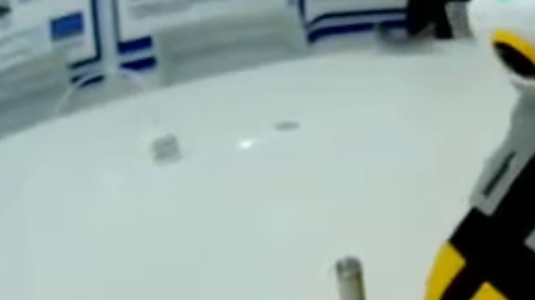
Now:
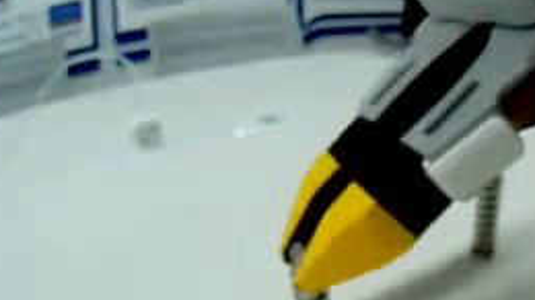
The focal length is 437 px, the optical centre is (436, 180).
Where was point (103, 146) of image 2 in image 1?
[120, 162]
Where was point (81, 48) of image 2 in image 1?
[84, 59]
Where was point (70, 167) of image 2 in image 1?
[90, 185]
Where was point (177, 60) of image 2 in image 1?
[184, 68]
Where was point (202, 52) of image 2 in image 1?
[209, 59]
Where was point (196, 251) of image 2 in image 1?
[229, 268]
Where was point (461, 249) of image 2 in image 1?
hidden
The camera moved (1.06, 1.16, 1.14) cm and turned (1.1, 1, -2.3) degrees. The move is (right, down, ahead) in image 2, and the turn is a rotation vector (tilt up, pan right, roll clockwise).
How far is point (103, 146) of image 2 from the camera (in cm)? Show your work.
In image 1: (120, 162)
Lens distortion: too large to triangulate
Depth ≈ 42.6 cm
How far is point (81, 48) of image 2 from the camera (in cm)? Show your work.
In image 1: (84, 59)
Lens distortion: too large to triangulate
Depth ≈ 142.5 cm
